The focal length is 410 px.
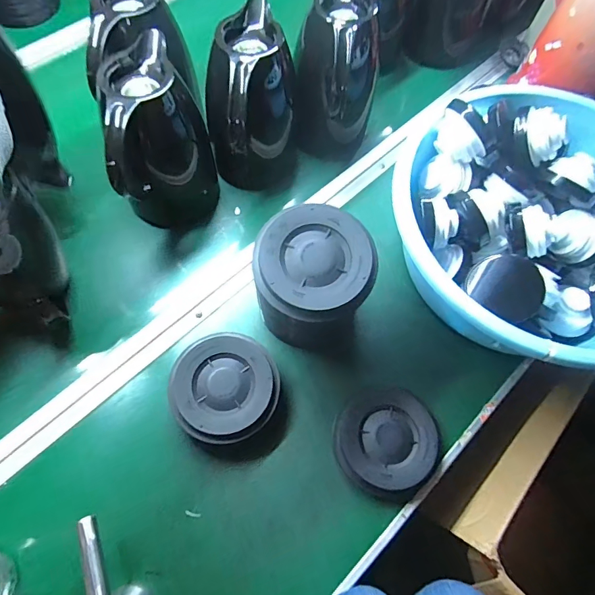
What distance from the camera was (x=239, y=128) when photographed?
47.2cm

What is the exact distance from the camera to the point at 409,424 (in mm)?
478

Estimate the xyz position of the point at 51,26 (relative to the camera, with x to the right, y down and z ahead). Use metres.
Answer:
(-0.456, -0.501, 0.766)

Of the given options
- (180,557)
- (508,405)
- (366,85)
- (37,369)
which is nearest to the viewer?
(180,557)

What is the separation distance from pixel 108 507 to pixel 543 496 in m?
0.798

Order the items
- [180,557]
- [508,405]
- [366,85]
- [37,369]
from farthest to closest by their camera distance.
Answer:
[508,405] > [366,85] > [37,369] > [180,557]

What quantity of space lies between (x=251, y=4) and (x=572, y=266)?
516 millimetres

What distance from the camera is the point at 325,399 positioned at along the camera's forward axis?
0.495m

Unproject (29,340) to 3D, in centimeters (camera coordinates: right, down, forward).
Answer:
(-31.4, 5.0, 48.4)

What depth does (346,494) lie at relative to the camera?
0.464 m

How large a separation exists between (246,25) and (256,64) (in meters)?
0.078

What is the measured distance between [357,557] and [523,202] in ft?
1.493

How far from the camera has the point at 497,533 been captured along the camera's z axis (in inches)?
19.34

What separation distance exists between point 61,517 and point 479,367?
1.686 feet

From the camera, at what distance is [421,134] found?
504 mm

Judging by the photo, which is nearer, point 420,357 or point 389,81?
point 420,357

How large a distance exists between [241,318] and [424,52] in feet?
1.938

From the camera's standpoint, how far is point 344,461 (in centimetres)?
46.0

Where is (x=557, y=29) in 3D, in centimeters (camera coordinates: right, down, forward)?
(36.2, -37.3, 57.6)

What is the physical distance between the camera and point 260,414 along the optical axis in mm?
451

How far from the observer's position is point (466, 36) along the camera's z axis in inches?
27.64

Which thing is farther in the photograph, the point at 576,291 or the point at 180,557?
the point at 576,291
